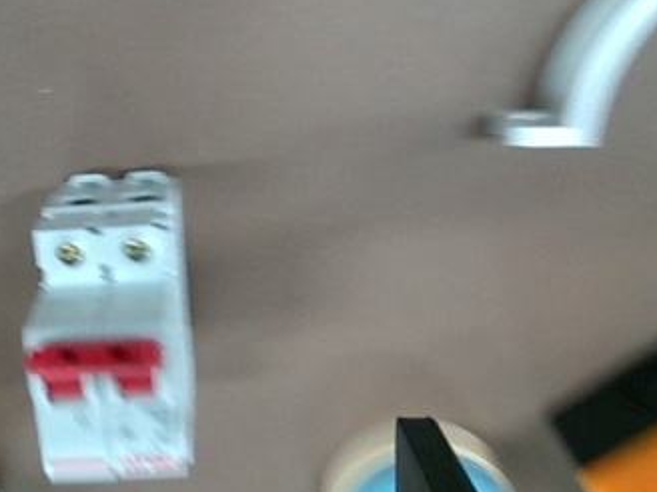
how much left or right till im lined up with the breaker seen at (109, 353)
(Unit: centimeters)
left by 1.5 centimeters
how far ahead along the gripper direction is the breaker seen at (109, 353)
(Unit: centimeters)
2.3 centimeters
